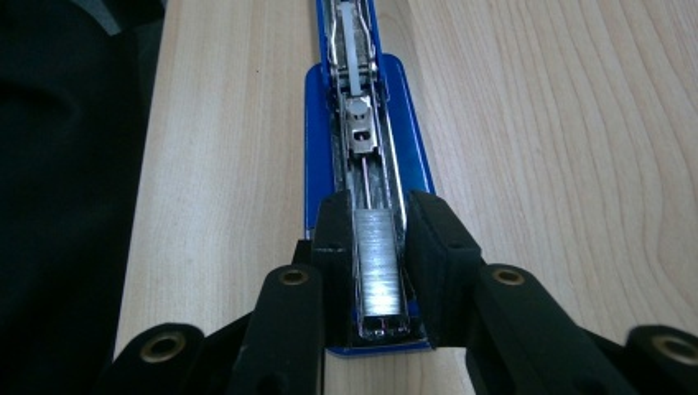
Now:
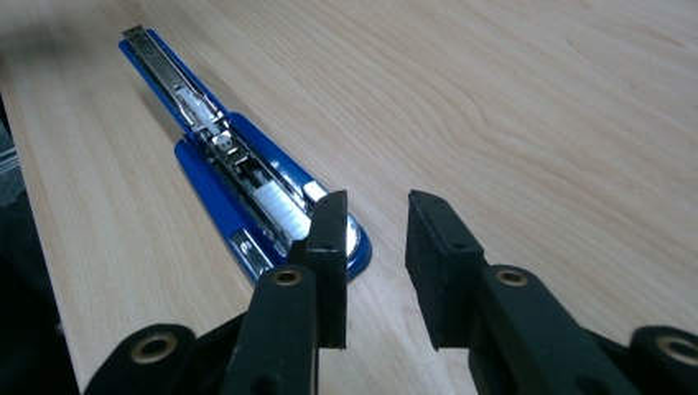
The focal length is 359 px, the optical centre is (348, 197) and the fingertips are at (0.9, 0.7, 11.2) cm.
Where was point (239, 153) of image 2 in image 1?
[367, 138]
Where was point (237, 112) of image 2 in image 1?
[396, 55]
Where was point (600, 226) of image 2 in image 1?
out of view
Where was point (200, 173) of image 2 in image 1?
[317, 121]
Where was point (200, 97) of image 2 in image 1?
[361, 26]
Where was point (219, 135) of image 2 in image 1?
[357, 99]
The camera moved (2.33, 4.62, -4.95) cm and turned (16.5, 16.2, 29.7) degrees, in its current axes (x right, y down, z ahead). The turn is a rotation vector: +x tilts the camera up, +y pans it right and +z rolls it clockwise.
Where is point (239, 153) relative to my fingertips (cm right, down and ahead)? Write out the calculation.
Match in image 1: (367, 138)
Lens distortion: small
Corrected for the turn = (367, 138) rotated by (-16.5, -16.2, -29.7) degrees = (262, 263)
Parallax in y = 263 − 153 = 110 px
Pixels from centre = 263 − 197 = 66 px
Depth = (focal length × move down − pixels from centre × move ahead) ÷ parallax = (359 × 4.62 − 66 × (-4.95)) ÷ 110 = (1658.58 − (-326.7)) ÷ 110 = 1985.28 ÷ 110 = 18.0 cm
Right of the camera = (x − centre x) × depth ÷ focal length = (239 − 348) × 18.0 ÷ 359 = -5.5 cm
Down from the camera = (y − centre y) × depth ÷ focal length = (153 − 197) × 18.0 ÷ 359 = -2.2 cm
Offset = (right, down, depth) − fingertips = (-5.5, -2.2, 18.0) − (0.9, 0.7, 11.2) = (-6.4, -2.9, 6.8) cm
Between the fingers? no
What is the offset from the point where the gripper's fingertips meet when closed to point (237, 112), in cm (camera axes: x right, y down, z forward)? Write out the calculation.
Match in image 1: (396, 55)
Lens distortion: small
Corrected for the turn = (396, 55) rotated by (-16.5, -16.2, -29.7) degrees = (250, 180)
Parallax in y = 180 − 112 = 68 px
Pixels from centre = 180 − 197 = -17 px
Depth = (focal length × move down − pixels from centre × move ahead) ÷ parallax = (359 × 4.62 − (-17) × (-4.95)) ÷ 68 = (1658.58 − 84.15) ÷ 68 = 1574.43 ÷ 68 = 23.2 cm
Right of the camera = (x − centre x) × depth ÷ focal length = (237 − 348) × 23.2 ÷ 359 = -7.2 cm
Down from the camera = (y − centre y) × depth ÷ focal length = (112 − 197) × 23.2 ÷ 359 = -5.5 cm
Offset = (right, down, depth) − fingertips = (-7.2, -5.5, 23.2) − (0.9, 0.7, 11.2) = (-8.1, -6.2, 12.0) cm
Between the fingers? no
